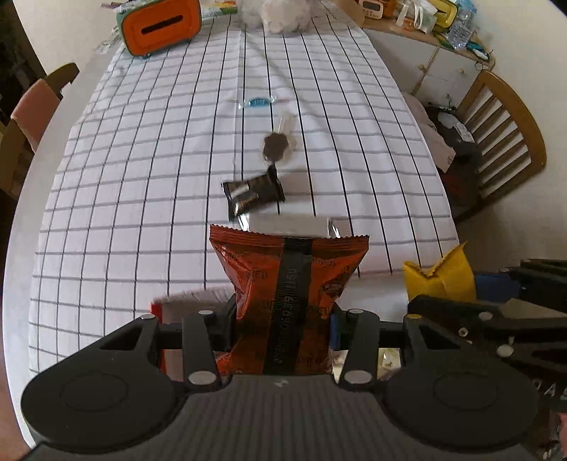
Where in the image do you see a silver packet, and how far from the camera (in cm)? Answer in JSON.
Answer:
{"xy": [291, 225], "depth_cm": 32.4}

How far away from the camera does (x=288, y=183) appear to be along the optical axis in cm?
36.8

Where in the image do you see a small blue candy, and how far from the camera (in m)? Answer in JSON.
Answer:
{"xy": [258, 103], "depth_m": 0.419}

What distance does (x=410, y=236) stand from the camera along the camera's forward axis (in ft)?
1.148

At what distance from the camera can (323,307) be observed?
0.112m

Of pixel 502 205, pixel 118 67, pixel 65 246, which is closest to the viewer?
pixel 65 246

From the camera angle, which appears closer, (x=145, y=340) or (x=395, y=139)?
(x=145, y=340)

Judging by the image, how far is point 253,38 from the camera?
0.516 m

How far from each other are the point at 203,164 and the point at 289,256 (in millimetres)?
299

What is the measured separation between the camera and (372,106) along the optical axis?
443mm

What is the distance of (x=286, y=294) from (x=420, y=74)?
0.993m

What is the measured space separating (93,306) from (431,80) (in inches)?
45.24

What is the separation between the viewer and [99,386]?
0.155 ft

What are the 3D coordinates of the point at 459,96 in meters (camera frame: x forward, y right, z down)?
(0.787, 0.734, -0.573)

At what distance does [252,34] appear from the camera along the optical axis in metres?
0.523

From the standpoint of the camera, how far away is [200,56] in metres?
0.479

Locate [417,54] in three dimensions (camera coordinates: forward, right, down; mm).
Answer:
(643, 459, -606)

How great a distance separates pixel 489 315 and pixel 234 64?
58.1 centimetres

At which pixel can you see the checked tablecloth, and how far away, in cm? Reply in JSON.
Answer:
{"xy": [141, 177], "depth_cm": 35.9}

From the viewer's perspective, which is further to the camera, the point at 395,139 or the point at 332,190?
the point at 395,139

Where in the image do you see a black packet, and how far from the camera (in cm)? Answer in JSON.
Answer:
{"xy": [253, 193], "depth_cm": 32.9}

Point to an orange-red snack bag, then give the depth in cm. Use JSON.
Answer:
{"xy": [287, 283], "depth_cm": 11.5}

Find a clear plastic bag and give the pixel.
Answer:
(276, 14)
